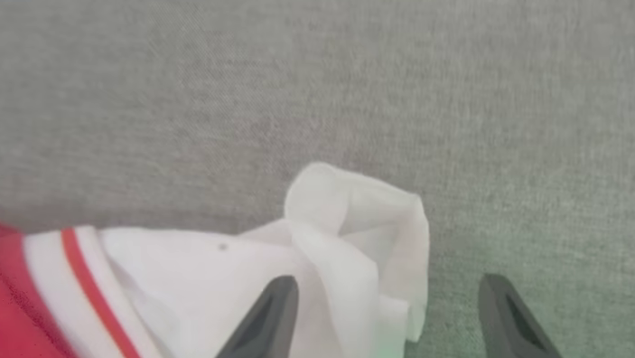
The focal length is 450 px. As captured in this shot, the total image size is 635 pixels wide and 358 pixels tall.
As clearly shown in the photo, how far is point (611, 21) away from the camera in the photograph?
144 millimetres

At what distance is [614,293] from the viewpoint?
0.12m

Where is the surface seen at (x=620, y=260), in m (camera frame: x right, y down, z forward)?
(0.088, 0.024, 0.118)

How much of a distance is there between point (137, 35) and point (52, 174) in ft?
0.20

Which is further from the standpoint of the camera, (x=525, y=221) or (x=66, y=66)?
(x=66, y=66)

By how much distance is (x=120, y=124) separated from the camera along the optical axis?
16.9cm

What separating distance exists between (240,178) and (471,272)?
80 millimetres

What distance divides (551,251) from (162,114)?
0.452 feet

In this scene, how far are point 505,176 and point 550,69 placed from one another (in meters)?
0.04

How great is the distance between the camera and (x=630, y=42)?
14.0 cm

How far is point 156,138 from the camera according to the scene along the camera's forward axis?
0.16 metres

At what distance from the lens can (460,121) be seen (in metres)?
0.14

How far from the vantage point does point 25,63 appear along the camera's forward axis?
18.9cm

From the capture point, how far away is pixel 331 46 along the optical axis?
0.16 meters

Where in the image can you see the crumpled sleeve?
(351,248)

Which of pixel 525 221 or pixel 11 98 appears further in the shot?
pixel 11 98

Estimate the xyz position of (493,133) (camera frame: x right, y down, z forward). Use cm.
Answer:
(5.7, -1.5, 13.9)
